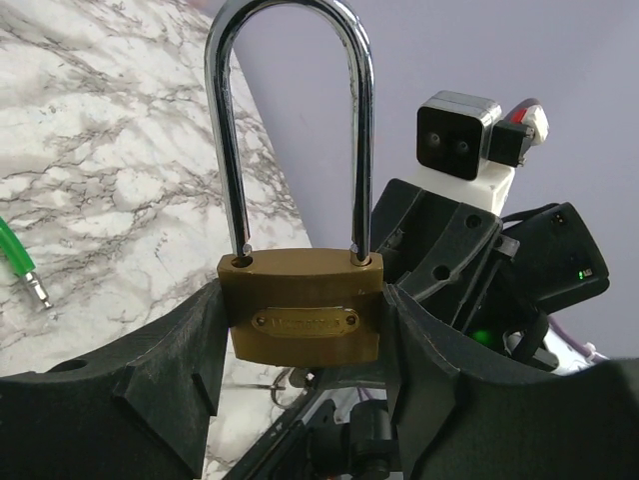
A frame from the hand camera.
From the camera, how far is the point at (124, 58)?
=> 0.511 metres
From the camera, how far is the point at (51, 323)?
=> 0.318 metres
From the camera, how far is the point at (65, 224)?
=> 0.358 metres
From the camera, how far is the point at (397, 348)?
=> 0.106 metres
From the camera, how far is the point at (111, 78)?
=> 0.477 metres
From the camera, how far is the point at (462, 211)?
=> 0.208 metres
